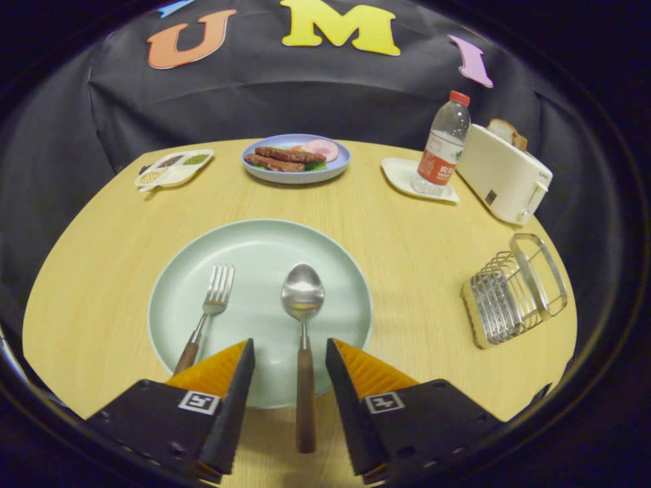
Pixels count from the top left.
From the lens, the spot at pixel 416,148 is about 63.2 cm away.
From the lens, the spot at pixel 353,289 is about 19.9 cm away.
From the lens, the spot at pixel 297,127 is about 56.7 cm away.
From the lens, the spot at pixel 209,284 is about 19.2 cm away.
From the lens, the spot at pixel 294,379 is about 14.0 cm away.
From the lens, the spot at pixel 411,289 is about 22.3 cm away.
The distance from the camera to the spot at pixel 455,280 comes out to 23.8 cm.
